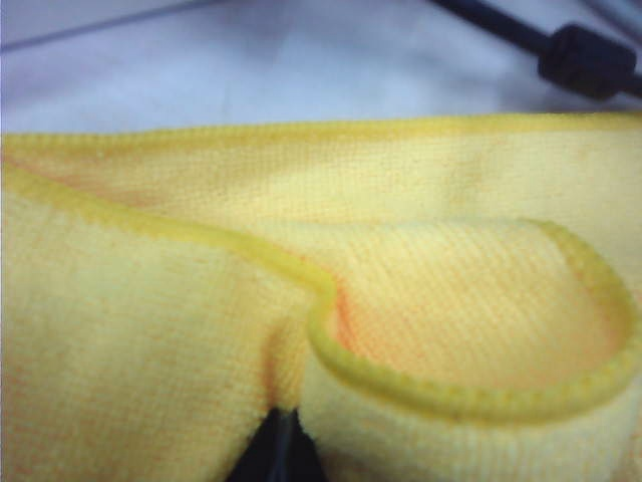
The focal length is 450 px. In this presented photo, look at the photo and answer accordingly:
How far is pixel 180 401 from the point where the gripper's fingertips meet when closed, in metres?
0.02

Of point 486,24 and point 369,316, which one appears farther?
point 486,24

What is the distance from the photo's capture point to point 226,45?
13.3cm

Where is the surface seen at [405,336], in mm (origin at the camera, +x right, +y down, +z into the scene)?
(18, 22, 105)

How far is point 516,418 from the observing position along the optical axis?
0.08 metres

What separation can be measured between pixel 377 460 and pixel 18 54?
5.33 inches

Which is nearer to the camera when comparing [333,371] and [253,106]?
[333,371]

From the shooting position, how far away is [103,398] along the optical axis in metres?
0.10

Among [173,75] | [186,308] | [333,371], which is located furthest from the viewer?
[173,75]

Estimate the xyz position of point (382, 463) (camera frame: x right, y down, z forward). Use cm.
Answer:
(0.9, 3.7, 7.6)

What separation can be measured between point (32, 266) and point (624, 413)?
0.13 metres

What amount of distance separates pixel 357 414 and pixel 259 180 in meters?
0.07

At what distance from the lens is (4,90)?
0.12 m

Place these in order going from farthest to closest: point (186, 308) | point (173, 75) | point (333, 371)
point (173, 75) → point (186, 308) → point (333, 371)

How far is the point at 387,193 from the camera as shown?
5.09 inches

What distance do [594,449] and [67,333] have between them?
0.11 metres

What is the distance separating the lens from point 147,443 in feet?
0.31

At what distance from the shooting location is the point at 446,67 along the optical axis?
0.462 ft

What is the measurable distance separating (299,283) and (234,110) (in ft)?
0.18

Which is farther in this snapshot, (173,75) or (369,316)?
(173,75)

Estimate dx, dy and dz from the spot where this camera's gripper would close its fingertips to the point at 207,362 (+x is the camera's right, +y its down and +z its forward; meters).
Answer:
(-0.017, -0.010, 0.005)

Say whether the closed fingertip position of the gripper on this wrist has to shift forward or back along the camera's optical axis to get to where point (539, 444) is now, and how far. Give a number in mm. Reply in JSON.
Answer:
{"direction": "back", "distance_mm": 20}

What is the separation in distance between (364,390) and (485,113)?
0.10 m

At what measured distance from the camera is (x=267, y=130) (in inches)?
4.97

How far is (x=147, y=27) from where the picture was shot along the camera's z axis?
13.1 cm

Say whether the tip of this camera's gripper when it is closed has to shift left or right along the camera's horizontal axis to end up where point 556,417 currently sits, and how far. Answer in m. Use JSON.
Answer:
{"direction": "right", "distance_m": 0.049}

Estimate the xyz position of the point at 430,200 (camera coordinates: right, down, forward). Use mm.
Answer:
(30, -11, 130)
